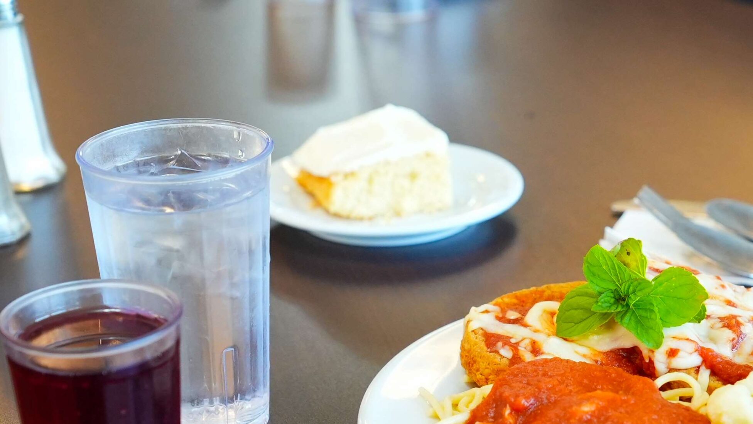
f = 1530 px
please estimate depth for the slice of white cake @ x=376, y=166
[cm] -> around 87.4 centimeters
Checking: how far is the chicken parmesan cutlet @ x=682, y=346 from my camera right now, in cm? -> around 66.4 centimeters
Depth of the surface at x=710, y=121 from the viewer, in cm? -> around 111.2 centimeters
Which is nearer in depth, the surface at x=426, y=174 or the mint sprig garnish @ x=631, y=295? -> the mint sprig garnish @ x=631, y=295
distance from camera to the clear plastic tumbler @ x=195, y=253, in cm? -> around 60.9 centimeters
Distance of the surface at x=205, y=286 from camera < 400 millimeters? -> no
